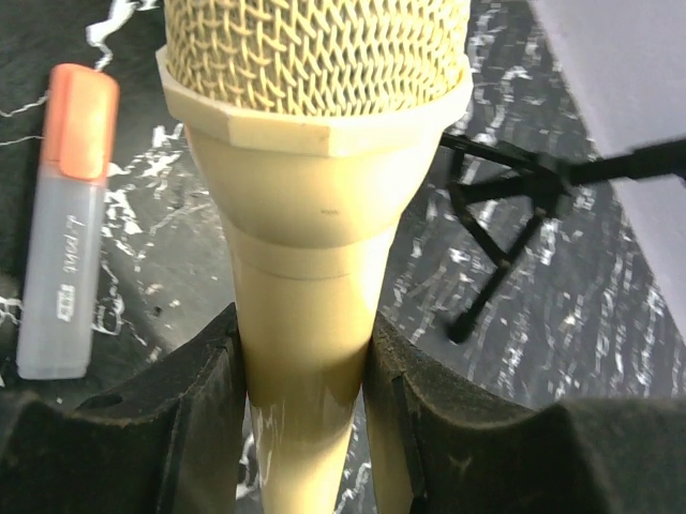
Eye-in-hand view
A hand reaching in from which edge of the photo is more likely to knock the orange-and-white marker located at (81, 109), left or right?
left
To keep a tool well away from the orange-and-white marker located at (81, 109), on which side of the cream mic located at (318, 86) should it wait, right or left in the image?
right
